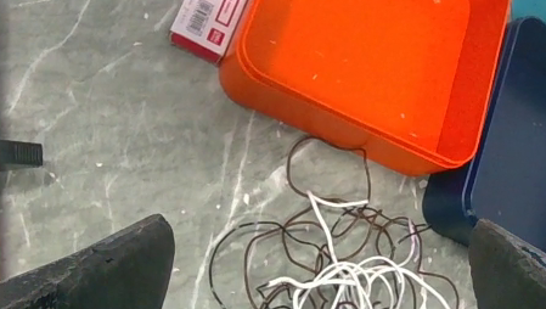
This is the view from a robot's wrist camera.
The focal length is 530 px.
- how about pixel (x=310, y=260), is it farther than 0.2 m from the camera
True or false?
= true
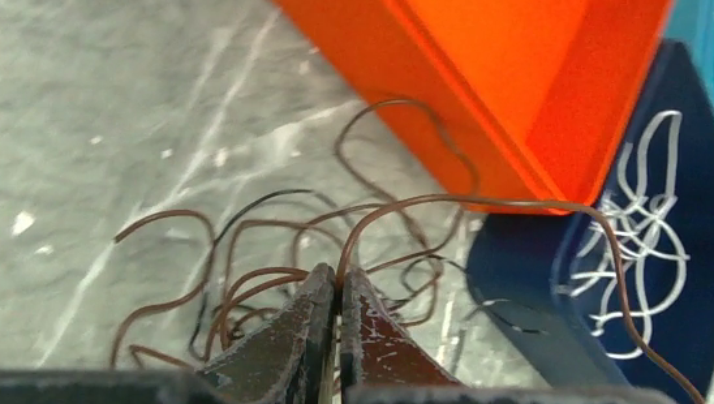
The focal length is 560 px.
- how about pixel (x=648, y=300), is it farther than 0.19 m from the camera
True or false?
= true
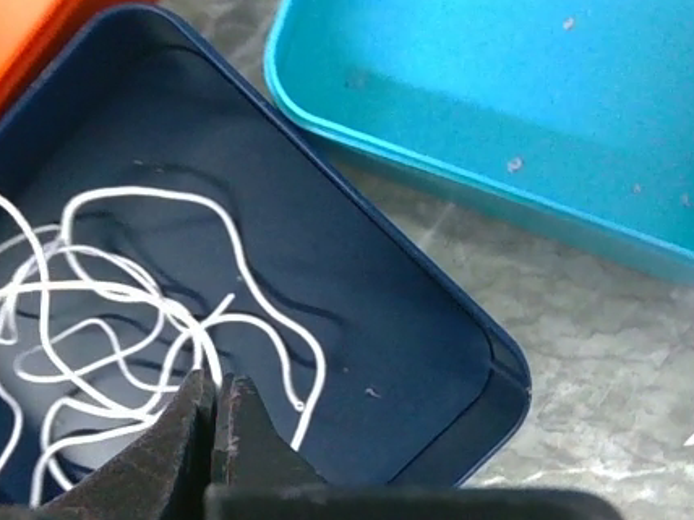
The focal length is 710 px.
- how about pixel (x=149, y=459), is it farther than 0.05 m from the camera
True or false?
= true
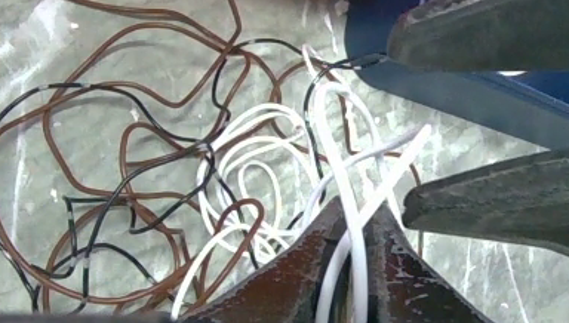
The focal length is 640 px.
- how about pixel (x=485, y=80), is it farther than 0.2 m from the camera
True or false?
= true
